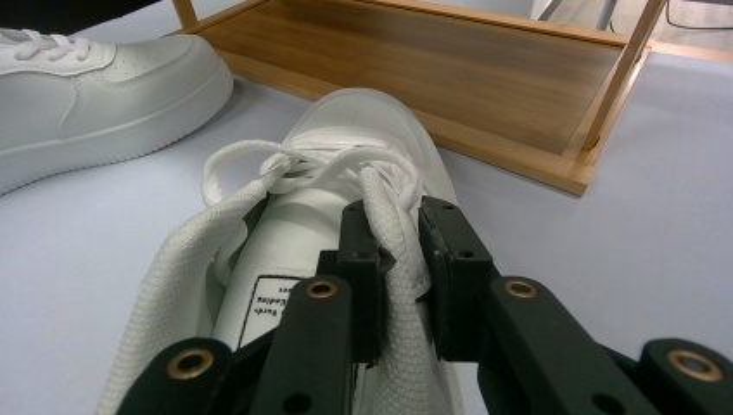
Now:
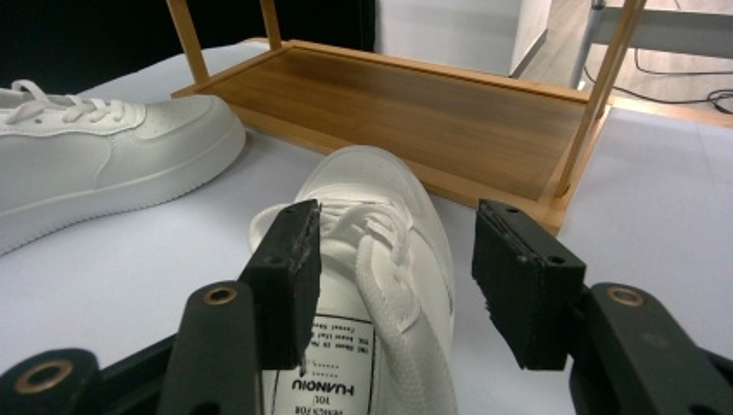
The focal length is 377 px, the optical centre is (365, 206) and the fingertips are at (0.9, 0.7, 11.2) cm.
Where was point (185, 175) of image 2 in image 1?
[165, 125]
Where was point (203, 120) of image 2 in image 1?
[182, 61]
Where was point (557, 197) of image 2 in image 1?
[585, 151]
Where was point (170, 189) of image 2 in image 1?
[148, 140]
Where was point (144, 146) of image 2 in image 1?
[114, 90]
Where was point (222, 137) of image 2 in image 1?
[205, 82]
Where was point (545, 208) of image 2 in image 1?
[570, 163]
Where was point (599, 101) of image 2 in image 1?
[640, 43]
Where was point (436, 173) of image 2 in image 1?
[446, 124]
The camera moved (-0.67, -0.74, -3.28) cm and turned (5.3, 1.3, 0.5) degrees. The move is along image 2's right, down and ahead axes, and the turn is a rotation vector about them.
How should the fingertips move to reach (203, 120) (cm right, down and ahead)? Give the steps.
Same point in image 1: (182, 61)
Lens distortion: small
With the camera's turn undone = (182, 61) rotated by (-5.3, -1.3, -0.5) degrees = (176, 100)
Parallax in x = 176 - 203 = -27 px
Pixels from centre = 176 - 365 = -189 px
Depth = (focal length * move right - pixels from centre * move ahead) / parallax = (377 * (-0.67) - (-189) * (-3.28)) / (-27) = (-252.59 - 619.92) / (-27) = -872.51 / (-27) = 32.3 cm
Right of the camera ≈ -14.0 cm
Down from the camera ≈ -7.5 cm
Offset = (right, down, depth) - fingertips = (-14.0, -7.5, 32.3) - (0.9, 0.7, 11.2) = (-14.9, -8.2, 21.1) cm
Is that point where the fingertips would close? no
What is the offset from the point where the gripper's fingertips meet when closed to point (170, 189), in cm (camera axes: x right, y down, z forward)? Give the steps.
Same point in image 1: (148, 140)
Lens distortion: small
With the camera's turn undone = (148, 140) rotated by (-5.3, -1.3, -0.5) degrees = (139, 177)
Parallax in x = 139 - 170 = -31 px
Pixels from centre = 139 - 365 = -226 px
Depth = (focal length * move right - pixels from centre * move ahead) / parallax = (377 * (-0.67) - (-226) * (-3.28)) / (-31) = (-252.59 - 741.28) / (-31) = -993.87 / (-31) = 32.1 cm
Right of the camera ≈ -16.8 cm
Down from the camera ≈ -1.5 cm
Offset = (right, down, depth) - fingertips = (-16.8, -1.5, 32.1) - (0.9, 0.7, 11.2) = (-17.7, -2.2, 20.9) cm
Is that point where the fingertips would close? no
